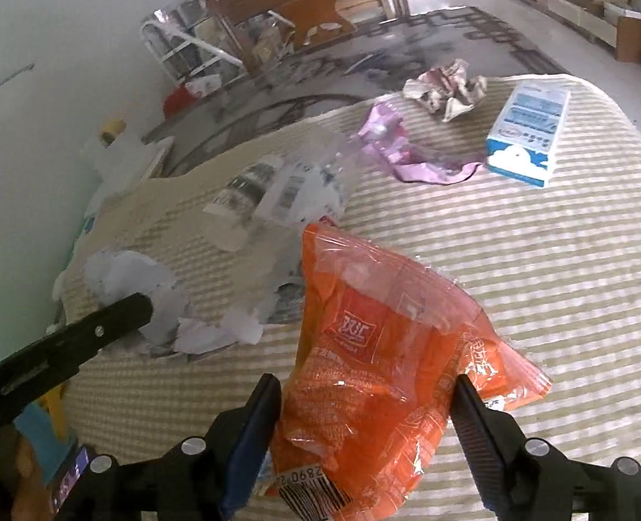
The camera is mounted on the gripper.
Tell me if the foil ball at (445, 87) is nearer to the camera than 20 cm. Nope.
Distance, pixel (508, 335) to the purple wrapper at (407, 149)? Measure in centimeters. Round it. 16 cm.
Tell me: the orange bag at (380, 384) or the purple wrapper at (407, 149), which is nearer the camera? The orange bag.
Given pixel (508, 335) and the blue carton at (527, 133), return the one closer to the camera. Pixel (508, 335).
